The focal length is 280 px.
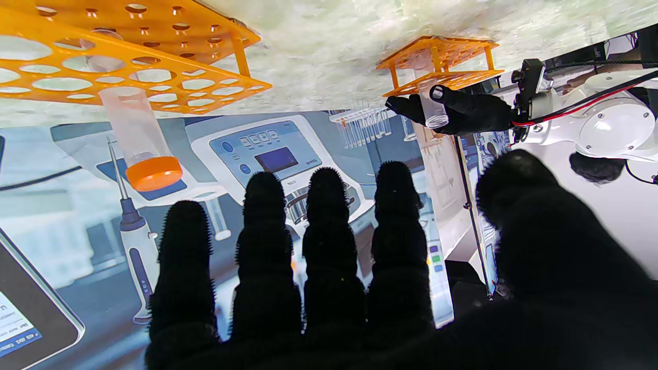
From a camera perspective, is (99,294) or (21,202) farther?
(99,294)

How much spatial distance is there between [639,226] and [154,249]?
3.824m

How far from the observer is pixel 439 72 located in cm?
40.4

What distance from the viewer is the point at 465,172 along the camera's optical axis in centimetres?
173.2

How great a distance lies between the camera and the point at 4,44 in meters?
0.201

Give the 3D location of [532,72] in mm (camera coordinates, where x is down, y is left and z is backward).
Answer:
(-149, -270, -366)

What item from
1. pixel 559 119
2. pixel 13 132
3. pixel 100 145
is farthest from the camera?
pixel 100 145

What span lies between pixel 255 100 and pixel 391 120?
3.049 ft

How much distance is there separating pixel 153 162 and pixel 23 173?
17.70 inches

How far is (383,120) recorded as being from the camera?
4.270 ft

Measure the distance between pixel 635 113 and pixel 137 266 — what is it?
804mm

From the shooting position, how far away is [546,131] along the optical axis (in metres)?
0.382

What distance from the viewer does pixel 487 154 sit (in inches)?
87.16

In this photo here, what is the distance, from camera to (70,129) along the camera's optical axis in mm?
494

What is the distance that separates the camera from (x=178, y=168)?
8.15 inches

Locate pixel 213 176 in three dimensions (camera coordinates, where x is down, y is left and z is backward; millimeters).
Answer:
(-22, 274, -674)

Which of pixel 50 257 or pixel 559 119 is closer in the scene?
pixel 559 119
